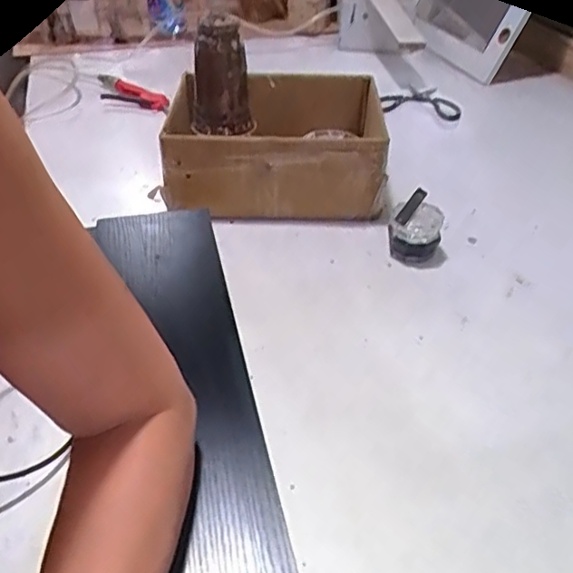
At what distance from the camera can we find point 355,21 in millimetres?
1788

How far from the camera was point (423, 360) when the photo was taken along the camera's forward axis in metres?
0.672

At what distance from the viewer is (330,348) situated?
0.686 metres

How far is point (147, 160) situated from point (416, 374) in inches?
32.62

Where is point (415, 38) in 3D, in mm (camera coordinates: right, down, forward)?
(326, -626, 1522)

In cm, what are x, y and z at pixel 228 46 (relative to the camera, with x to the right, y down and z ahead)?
(-8.3, -34.6, 87.0)

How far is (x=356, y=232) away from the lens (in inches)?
35.96

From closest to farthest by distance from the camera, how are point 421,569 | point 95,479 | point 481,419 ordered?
1. point 95,479
2. point 421,569
3. point 481,419

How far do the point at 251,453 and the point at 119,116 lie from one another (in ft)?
3.600

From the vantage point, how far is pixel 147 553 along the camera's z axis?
0.314 metres

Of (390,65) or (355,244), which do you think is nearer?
(355,244)

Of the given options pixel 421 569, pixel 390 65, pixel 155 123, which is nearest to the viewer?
pixel 421 569

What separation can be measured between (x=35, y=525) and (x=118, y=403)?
24.7 cm

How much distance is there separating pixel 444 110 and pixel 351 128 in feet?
1.482

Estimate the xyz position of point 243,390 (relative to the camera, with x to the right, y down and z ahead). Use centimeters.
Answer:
(-3.3, 8.0, 46.6)

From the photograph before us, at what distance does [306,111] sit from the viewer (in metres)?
1.101

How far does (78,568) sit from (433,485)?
0.338 metres

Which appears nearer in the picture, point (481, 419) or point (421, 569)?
point (421, 569)

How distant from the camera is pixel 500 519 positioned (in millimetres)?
521

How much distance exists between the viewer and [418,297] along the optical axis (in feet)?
2.564

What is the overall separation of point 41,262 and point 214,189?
0.620 m

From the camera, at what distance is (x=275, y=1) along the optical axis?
2035mm

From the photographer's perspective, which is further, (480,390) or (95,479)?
(480,390)
